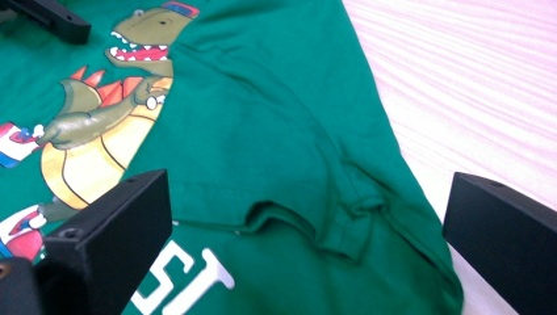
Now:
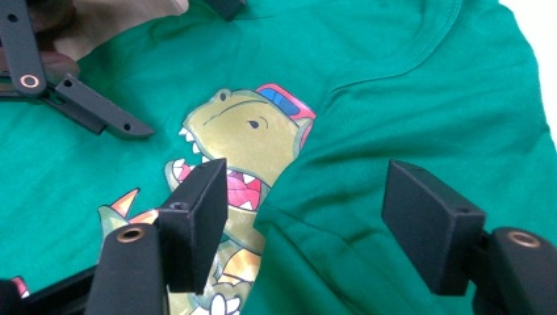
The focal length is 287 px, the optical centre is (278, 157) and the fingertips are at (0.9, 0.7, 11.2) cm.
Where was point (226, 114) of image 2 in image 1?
[143, 22]
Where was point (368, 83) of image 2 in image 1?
out of view
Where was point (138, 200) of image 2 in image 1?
[88, 69]
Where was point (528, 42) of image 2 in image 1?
out of view
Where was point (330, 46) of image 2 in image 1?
out of view
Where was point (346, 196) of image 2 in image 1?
[223, 35]
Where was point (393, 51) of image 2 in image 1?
out of view
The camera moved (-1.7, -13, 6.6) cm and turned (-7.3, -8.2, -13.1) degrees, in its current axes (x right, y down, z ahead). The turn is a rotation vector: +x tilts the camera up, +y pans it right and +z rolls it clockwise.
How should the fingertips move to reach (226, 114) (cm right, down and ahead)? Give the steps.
Match in image 1: (143, 22)
Lens distortion: small
Corrected for the turn = (143, 22) rotated by (7.3, 8.2, 13.1) degrees = (220, -41)
Parallax in y = -41 - 114 = -155 px
Pixels from centre = -41 - 157 = -198 px
Depth = (focal length · move down - pixels from centre · move ahead) / parallax = (287 · (-13) - (-198) · 6.6) / (-155) = (-3731 - (-1306.8)) / (-155) = -2424.2 / (-155) = 15.6 cm
Right of the camera = (x - centre x) · depth / focal length = (226 - 278) · 15.6 / 287 = -2.8 cm
Down from the camera = (y - centre y) · depth / focal length = (114 - 157) · 15.6 / 287 = -2.3 cm
From the fingertips = (right, down, depth) - fingertips = (-2.8, -2.3, 15.6) - (0.9, 0.7, 11.2) = (-3.7, -3.0, 4.4) cm
Between the fingers? no
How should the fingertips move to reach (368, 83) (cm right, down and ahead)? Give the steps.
Match in image 1: out of view, so can't triangulate
Estimated depth ≈ 15.4 cm
Right of the camera = (x - centre x) · depth / focal length = (368 - 278) · 15.4 / 287 = 4.8 cm
Down from the camera = (y - centre y) · depth / focal length = (83 - 157) · 15.4 / 287 = -4.0 cm
From the fingertips = (right, down, depth) - fingertips = (4.8, -4.0, 15.4) - (0.9, 0.7, 11.2) = (3.9, -4.7, 4.2) cm
Between the fingers? no
